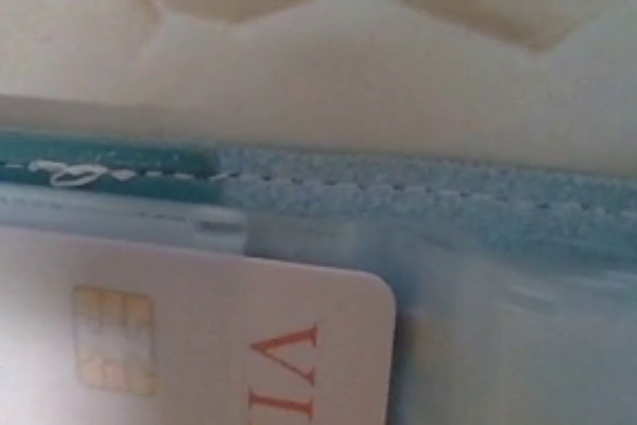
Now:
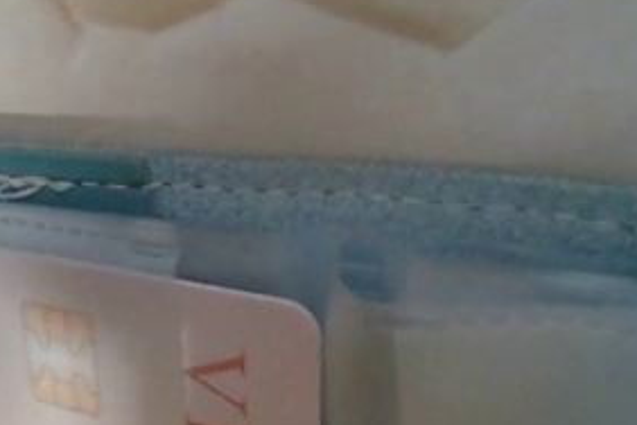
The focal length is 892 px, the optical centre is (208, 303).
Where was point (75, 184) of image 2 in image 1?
[138, 173]
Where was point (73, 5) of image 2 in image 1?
out of view
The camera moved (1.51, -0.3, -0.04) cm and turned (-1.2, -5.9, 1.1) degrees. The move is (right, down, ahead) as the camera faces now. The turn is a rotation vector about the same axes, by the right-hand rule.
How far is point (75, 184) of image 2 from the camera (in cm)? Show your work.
Match in image 1: (138, 173)
Lens distortion: small
With the camera's turn undone = (138, 173) rotated by (1.2, 5.9, -1.1) degrees = (227, 155)
Shift in x = 227 - 75 = 152 px
Pixels from centre = 227 - 208 = 19 px
Depth = (focal length * move right - pixels from centre * move ahead) / shift = (892 * 1.51 - 19 * (-0.04)) / 152 = (1346.92 - (-0.76)) / 152 = 1347.68 / 152 = 8.9 cm
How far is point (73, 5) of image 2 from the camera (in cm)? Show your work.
Match in image 1: out of view, so can't triangulate
Estimated depth ≈ 8.2 cm
